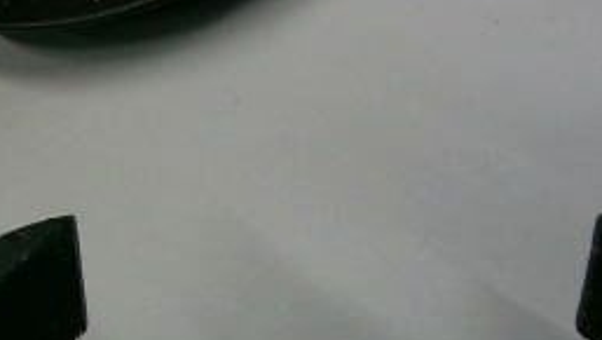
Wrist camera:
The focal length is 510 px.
the white counter at (350, 139) to the surface at (228, 280) straight line	5.4 cm
3D distance between the surface at (542, 31) and the surface at (160, 1)	12.4 cm
farther one between the surface at (228, 280) and the white counter at (350, 139)	the white counter at (350, 139)
the surface at (188, 22) distance from lens	19.8 cm
